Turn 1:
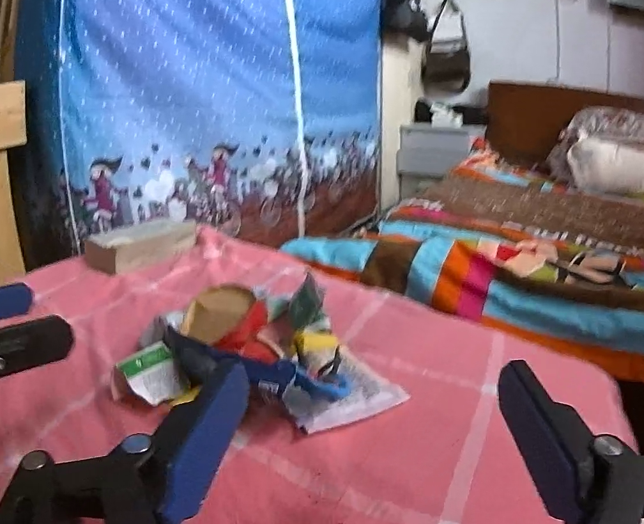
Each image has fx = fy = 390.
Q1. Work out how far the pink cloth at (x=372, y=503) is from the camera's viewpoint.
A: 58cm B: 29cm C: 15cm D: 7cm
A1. C

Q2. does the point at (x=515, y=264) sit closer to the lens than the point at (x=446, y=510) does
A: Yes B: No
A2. B

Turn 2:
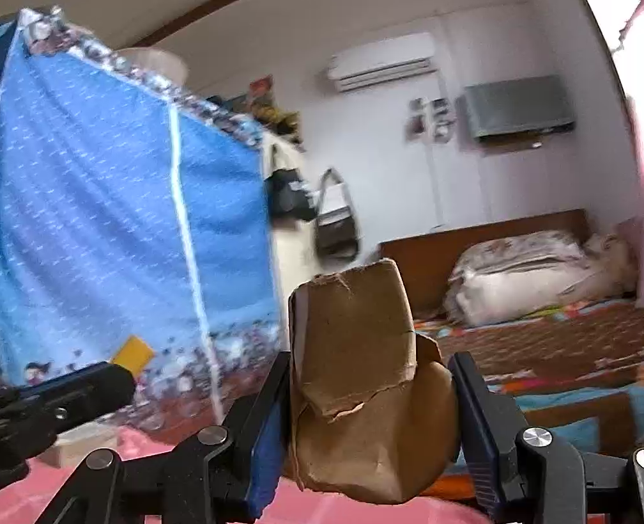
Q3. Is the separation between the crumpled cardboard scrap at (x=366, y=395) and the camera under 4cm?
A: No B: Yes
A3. A

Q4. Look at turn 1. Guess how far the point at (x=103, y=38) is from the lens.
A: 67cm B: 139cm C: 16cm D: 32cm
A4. A

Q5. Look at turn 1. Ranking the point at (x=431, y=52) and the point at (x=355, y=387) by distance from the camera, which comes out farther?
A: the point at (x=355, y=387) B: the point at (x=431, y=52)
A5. B

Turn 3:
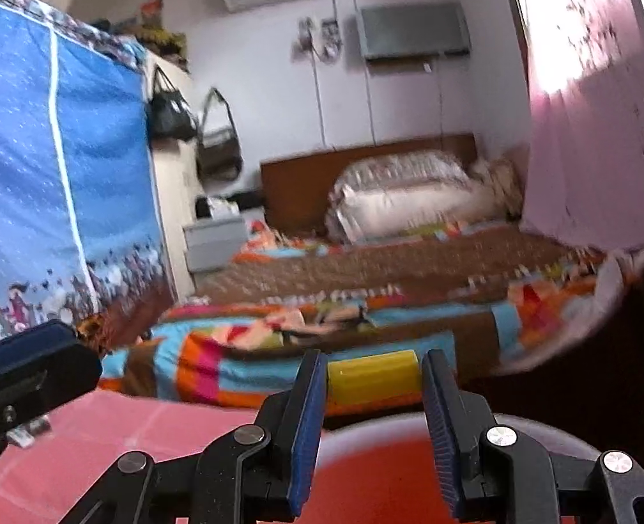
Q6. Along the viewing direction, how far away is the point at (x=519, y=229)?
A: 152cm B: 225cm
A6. A

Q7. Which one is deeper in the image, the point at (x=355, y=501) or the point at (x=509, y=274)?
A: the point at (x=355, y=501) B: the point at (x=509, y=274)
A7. B

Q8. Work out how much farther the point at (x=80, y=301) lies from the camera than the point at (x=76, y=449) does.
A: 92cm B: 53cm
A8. A

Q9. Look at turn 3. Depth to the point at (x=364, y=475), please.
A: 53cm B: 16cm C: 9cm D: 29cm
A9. D

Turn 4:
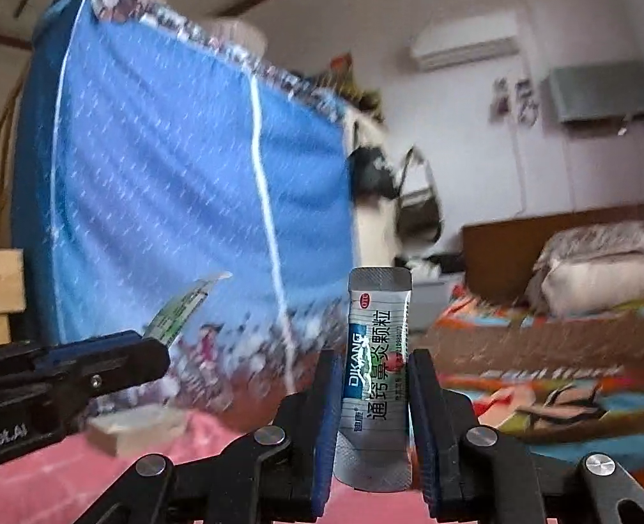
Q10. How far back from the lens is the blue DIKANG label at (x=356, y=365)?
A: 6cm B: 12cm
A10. B

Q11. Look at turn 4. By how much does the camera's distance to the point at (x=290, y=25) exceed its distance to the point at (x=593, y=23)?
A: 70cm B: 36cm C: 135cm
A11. C

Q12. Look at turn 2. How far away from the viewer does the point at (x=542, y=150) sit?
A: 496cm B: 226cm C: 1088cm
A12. B

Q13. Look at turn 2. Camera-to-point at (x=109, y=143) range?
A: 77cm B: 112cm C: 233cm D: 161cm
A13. B

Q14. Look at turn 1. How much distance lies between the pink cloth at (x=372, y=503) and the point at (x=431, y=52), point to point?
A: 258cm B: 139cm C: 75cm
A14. A

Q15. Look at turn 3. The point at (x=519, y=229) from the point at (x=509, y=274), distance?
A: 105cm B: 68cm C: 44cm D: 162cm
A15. B

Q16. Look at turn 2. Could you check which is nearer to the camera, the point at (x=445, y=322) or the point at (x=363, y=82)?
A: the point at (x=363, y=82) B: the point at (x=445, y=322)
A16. B

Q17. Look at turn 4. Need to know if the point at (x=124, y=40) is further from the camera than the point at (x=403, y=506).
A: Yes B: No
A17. A

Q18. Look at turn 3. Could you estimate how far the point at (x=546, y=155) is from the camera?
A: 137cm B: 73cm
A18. A

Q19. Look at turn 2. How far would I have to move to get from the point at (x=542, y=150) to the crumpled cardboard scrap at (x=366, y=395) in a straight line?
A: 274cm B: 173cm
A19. A

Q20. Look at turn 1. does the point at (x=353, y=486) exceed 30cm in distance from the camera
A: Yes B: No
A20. B

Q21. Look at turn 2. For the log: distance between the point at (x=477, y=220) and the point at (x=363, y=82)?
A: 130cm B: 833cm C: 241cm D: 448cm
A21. A

